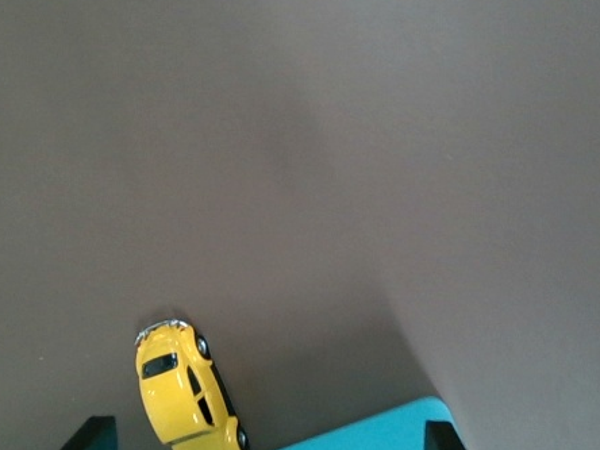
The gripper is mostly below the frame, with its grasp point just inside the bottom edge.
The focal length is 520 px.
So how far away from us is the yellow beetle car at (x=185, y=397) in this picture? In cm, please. 32.5
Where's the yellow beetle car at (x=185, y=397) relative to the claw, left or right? left
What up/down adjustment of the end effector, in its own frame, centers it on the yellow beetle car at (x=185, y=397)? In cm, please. down: 5.6
